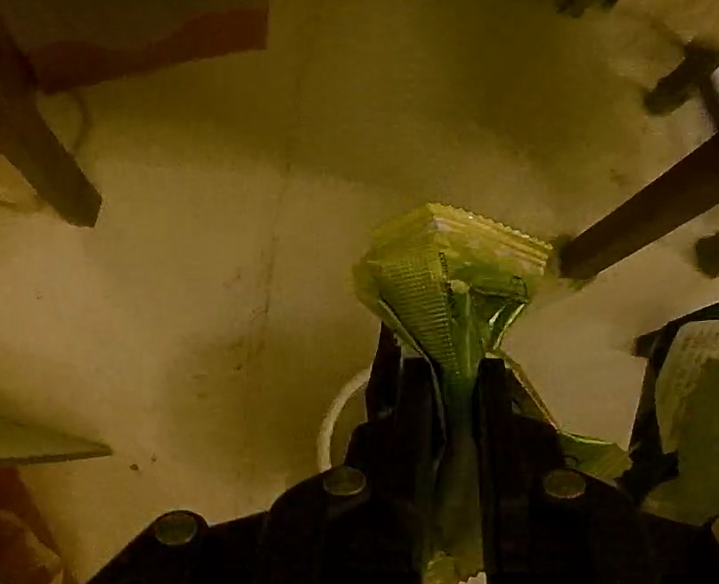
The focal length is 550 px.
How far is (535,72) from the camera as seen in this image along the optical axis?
766 millimetres

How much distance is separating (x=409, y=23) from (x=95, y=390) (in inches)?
26.09

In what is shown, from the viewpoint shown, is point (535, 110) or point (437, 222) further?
point (535, 110)

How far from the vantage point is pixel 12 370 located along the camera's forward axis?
56.6 centimetres

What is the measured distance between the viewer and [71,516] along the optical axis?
53.9 cm

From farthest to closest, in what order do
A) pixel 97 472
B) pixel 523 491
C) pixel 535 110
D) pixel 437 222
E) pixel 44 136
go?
pixel 535 110 > pixel 97 472 > pixel 44 136 > pixel 437 222 > pixel 523 491

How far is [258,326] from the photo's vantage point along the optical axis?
2.050ft

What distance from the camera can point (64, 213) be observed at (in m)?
0.589

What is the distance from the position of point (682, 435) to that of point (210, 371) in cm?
53.3

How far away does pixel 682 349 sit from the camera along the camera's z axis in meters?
0.167

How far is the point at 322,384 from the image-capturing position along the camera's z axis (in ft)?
2.029

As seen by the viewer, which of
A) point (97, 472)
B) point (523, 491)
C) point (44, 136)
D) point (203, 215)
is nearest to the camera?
point (523, 491)

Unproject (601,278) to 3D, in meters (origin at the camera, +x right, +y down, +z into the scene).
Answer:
(0.332, -0.015, 0.705)

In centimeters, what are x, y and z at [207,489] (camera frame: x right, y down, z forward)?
(-17.6, 22.0, 57.3)

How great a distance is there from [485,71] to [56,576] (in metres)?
0.878

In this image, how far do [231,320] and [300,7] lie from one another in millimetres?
463

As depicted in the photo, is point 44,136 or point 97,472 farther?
point 97,472

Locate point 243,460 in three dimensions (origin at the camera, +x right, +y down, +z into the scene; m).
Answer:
(-0.133, 0.188, 0.587)

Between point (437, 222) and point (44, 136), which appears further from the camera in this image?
point (44, 136)

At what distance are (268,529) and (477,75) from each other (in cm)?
78.2

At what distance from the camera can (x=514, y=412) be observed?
0.320 ft

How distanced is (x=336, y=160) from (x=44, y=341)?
431 millimetres

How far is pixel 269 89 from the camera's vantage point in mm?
695
